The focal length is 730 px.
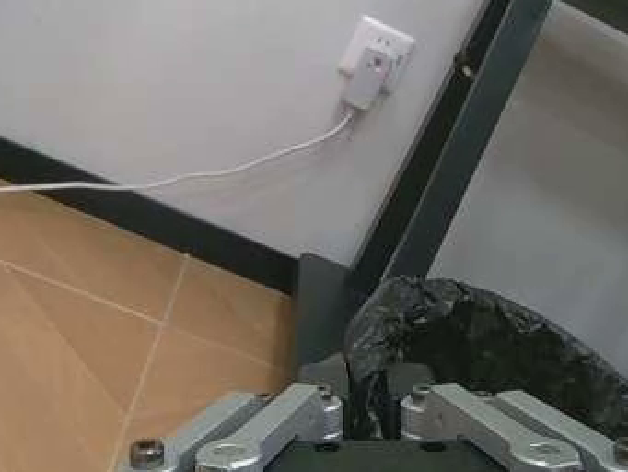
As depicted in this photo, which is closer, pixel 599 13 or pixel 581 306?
pixel 599 13

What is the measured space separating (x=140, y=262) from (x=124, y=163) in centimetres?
15.7

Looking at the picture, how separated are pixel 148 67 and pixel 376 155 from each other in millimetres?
355

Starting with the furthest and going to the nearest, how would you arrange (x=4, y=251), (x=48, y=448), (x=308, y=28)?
(x=308, y=28) > (x=4, y=251) > (x=48, y=448)

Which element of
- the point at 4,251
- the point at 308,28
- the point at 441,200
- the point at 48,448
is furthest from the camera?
the point at 308,28

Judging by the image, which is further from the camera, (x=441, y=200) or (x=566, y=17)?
(x=566, y=17)

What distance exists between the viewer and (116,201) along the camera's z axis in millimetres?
1087

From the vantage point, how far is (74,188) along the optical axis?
1079 mm

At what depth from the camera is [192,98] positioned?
1.048m

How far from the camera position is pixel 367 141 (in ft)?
3.526

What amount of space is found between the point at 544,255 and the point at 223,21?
609 millimetres

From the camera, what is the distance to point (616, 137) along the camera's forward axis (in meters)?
1.085

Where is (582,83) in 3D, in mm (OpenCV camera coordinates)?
(396, -225, 1055)

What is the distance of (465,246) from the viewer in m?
1.138

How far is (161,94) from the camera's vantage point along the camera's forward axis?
1045mm

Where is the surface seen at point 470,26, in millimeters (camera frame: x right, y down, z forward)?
(202, -271, 927)

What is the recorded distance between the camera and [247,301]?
1.070 metres

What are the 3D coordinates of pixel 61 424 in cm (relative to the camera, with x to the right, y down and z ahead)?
(-23.0, 17.2, 67.0)

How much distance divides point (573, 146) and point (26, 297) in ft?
2.596

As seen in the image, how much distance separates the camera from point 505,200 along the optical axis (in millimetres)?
1115

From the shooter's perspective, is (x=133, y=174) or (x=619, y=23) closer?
(x=619, y=23)

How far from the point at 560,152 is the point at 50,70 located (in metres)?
0.760

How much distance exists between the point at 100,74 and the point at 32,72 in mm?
96
